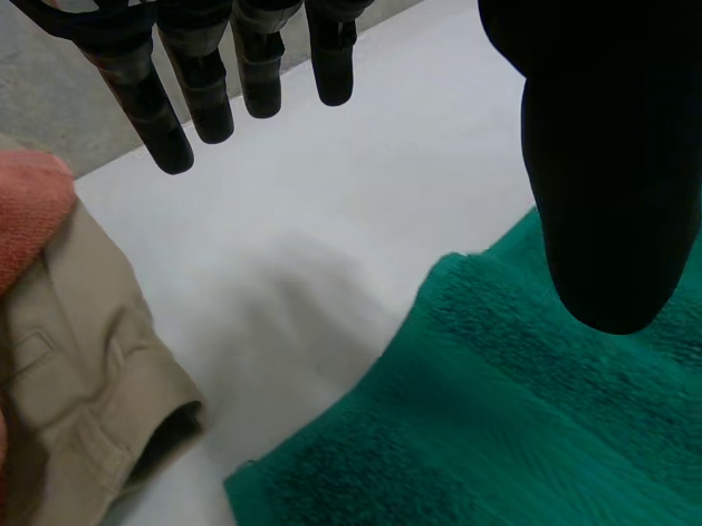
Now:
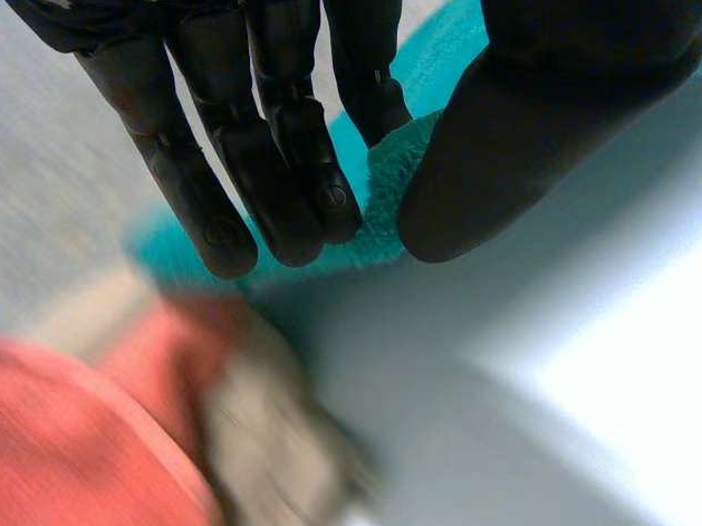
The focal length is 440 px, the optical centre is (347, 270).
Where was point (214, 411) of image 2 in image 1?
[37, 342]
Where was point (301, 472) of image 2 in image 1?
[139, 412]
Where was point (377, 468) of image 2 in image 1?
[226, 414]
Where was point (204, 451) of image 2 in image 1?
[15, 387]
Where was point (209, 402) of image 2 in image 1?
[31, 330]
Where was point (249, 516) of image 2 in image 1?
[64, 461]
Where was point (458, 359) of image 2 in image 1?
[327, 312]
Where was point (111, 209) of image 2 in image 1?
out of view
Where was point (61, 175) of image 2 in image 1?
out of view
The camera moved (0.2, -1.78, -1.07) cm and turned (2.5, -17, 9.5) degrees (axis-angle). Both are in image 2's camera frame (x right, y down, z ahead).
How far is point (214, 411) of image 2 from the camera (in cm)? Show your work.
Match in image 1: (37, 342)
Lens distortion: small
With the camera's turn undone = (37, 342) rotated by (-2.5, 17, -9.5) degrees = (215, 385)
Shift in y = 385 - 411 = -26 px
Pixels from centre = 385 - 270 = 115 px
Depth = (focal length × move down - pixels from centre × move ahead) / shift = (440 × (-1.78) - 115 × (-1.07)) / (-26) = (-783.2 - (-123.05)) / (-26) = -660.15 / (-26) = 25.4 cm
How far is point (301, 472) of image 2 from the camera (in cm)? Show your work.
Match in image 1: (139, 412)
Lens distortion: small
With the camera's turn undone = (139, 412) rotated by (-2.5, 17, -9.5) degrees = (306, 441)
Shift in y = 441 - 472 = -31 px
Pixels from centre = 441 - 270 = 171 px
Depth = (focal length × move down - pixels from centre × move ahead) / shift = (440 × (-1.78) - 171 × (-1.07)) / (-31) = (-783.2 - (-182.97)) / (-31) = -600.23 / (-31) = 19.4 cm
